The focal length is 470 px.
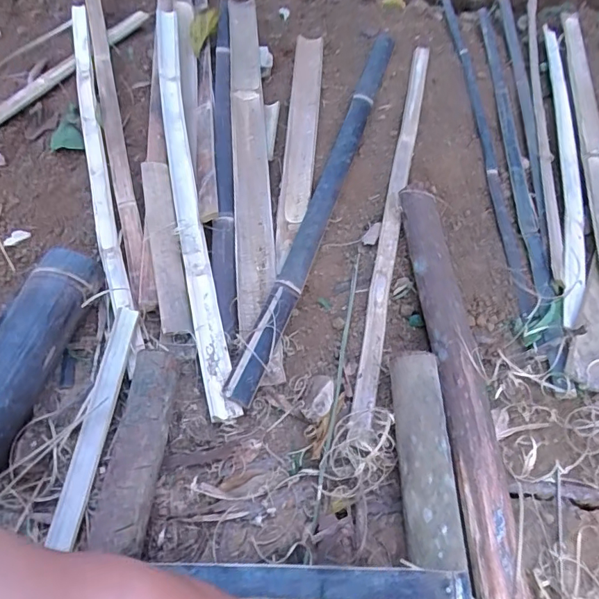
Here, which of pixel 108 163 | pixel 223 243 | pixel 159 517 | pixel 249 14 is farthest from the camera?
pixel 249 14

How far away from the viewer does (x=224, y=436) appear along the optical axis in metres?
0.620

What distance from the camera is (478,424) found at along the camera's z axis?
57.7 cm

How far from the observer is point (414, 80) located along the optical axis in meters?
1.009

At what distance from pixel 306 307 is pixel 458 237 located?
29.3 cm

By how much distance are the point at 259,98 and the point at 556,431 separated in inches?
30.34

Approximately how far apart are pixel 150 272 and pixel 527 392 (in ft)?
1.912

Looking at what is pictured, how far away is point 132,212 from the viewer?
794 millimetres

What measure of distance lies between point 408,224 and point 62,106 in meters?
0.708

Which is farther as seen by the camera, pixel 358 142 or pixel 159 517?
pixel 358 142

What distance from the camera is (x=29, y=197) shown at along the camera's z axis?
825mm

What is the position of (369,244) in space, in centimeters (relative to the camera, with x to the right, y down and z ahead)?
(11.6, -9.1, 78.7)

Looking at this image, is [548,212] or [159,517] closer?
[159,517]

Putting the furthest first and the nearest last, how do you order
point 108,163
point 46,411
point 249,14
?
point 249,14 → point 108,163 → point 46,411

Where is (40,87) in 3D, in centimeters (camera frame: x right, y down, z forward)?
(-52.5, -42.9, 95.9)

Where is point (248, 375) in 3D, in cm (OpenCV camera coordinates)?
(-7.0, 10.5, 65.1)

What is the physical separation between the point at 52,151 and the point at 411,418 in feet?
2.601

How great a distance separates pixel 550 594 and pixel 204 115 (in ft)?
2.982

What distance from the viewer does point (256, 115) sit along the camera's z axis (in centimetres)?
91.8

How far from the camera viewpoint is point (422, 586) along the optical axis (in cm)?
47.5

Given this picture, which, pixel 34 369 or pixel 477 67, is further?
pixel 477 67

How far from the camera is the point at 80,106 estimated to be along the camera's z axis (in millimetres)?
888

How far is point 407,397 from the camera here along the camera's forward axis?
1.955 feet
